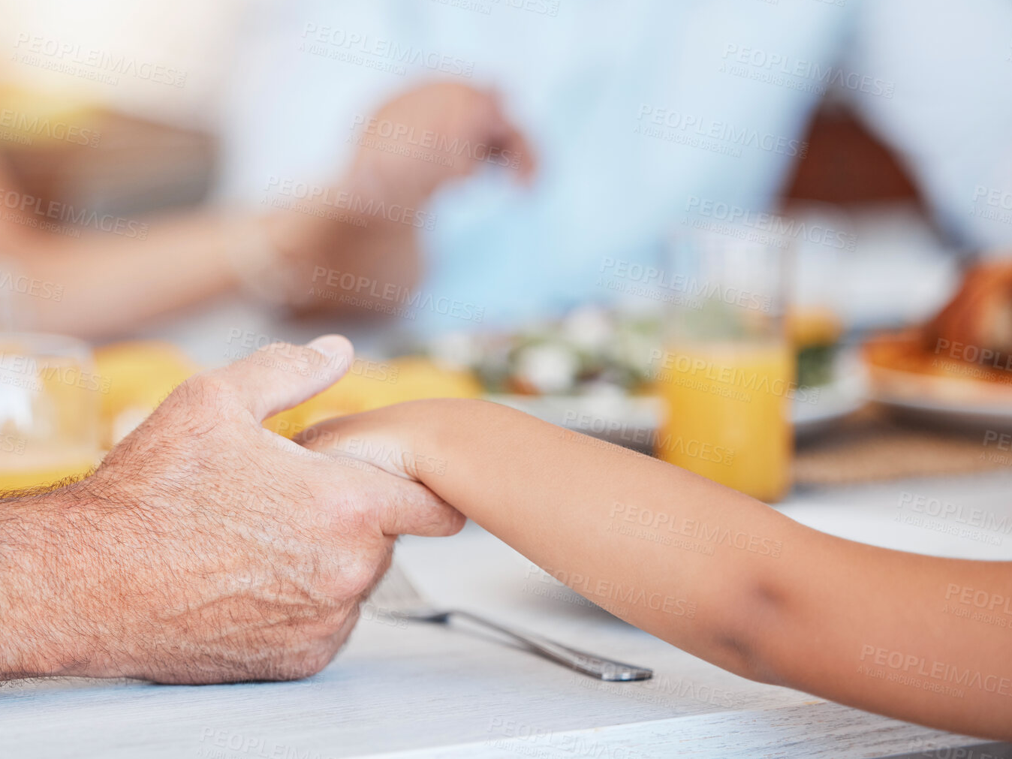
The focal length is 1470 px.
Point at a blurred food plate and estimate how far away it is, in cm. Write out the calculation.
Position in the image: (648, 409)
Endpoints: (489, 399), (866, 396)
Span in pixels = √((866 - 489)² + (399 - 396)²) = 377 px
True span ≈ 24.4 cm
Depth = focal length · true span / span in pixels = 1470 · 24.4 / 377 = 95.1 cm
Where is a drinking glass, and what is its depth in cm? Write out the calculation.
Position in the image: (727, 359)
Endpoints: (721, 230), (735, 487)
Span in pixels = √((735 - 721)² + (487 - 230)²) = 257 px
True span ≈ 15.5 cm
Depth = focal length · true span / span in pixels = 1470 · 15.5 / 257 = 88.7 cm
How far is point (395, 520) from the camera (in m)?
0.628
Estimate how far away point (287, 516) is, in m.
0.613
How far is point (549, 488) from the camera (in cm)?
60.6
